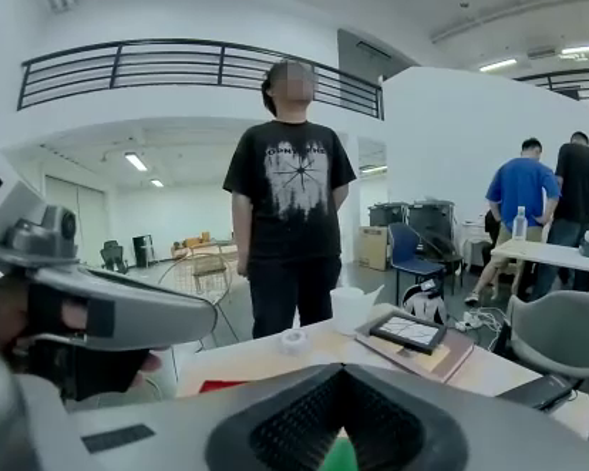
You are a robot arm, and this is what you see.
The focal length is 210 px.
If I'm looking through this camera, how far away is the spot at pixel 448,77? Answer in feet. Reply in plain English. Roughly 7.7 feet.
If I'm looking through this camera, how far away is the spot at pixel 342,325? Answer in feet. Reply in plain English. Roughly 1.6 feet.
If I'm looking through this camera, how far away is the spot at pixel 346,135? Answer in feet. Reply in plain English. Roughly 11.2 feet.
If I'm looking through this camera, how far away is the spot at pixel 416,168? Answer in feet. Reply in plain English. Roughly 9.9 feet.
